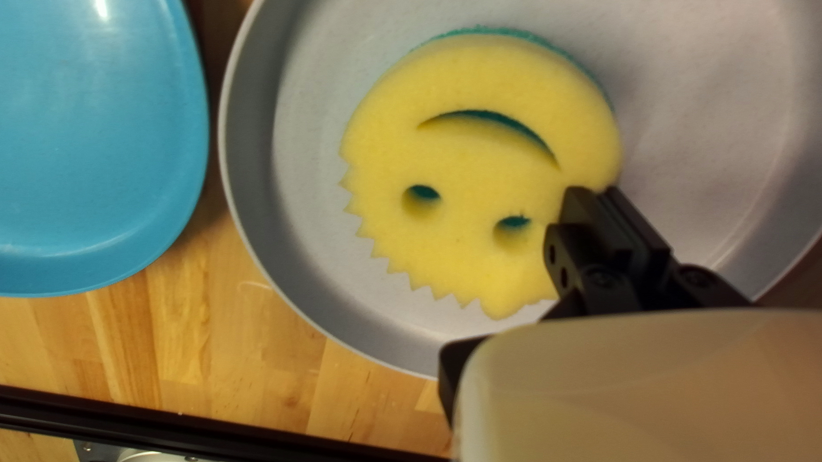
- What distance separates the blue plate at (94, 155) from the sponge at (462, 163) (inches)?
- 6.6 in.
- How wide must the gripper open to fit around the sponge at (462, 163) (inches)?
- 3.0 in.
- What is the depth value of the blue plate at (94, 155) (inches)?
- 8.1 in.
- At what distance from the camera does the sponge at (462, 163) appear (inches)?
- 6.1 in.
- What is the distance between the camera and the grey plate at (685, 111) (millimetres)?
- 185 mm.
